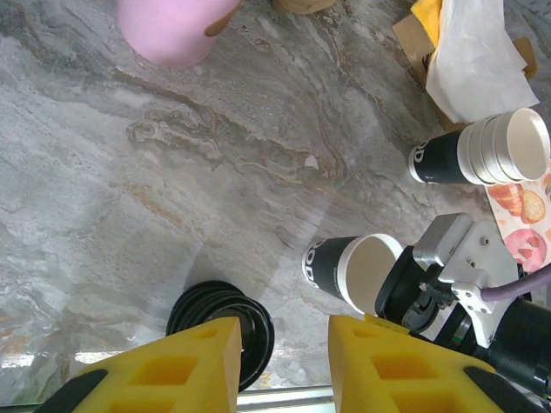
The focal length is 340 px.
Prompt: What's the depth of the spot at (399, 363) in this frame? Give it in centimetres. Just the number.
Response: 6.9

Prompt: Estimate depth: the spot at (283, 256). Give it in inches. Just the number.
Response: 17.0

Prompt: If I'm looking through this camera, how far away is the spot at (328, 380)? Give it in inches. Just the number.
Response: 18.0

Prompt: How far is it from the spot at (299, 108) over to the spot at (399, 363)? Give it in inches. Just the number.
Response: 16.3

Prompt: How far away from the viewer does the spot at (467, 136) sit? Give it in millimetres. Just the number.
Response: 429

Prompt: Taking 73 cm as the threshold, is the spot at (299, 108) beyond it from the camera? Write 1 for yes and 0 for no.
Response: 0

